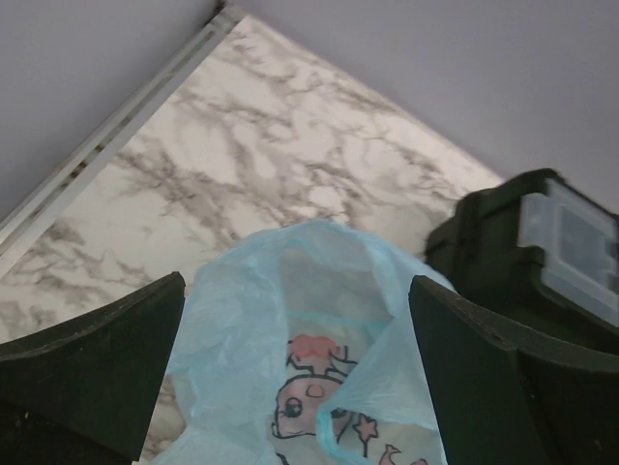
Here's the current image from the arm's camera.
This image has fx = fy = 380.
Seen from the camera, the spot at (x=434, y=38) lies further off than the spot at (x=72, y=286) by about 18cm.
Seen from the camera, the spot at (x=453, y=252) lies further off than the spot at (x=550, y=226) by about 8cm.
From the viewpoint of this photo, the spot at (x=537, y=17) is 51cm away.
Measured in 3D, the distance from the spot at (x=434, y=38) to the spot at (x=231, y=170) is 38cm.
